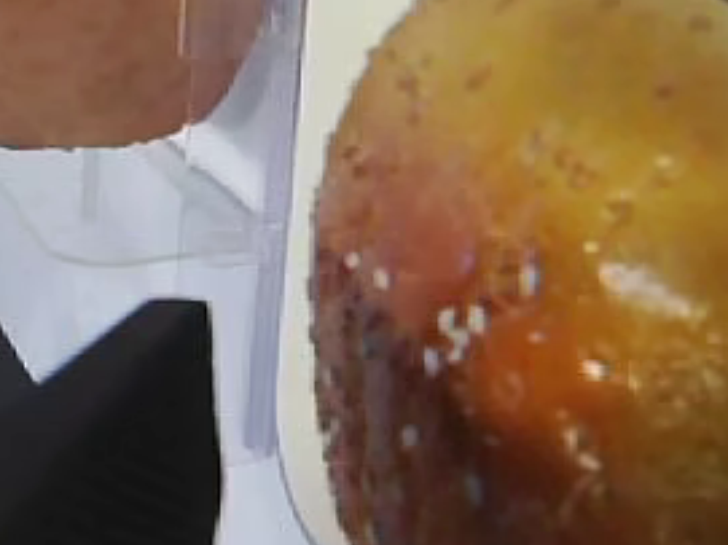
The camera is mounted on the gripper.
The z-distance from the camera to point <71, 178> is 49.5 cm.
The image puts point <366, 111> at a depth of 12.1 cm.
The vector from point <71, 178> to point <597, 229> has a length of 41.6 cm.
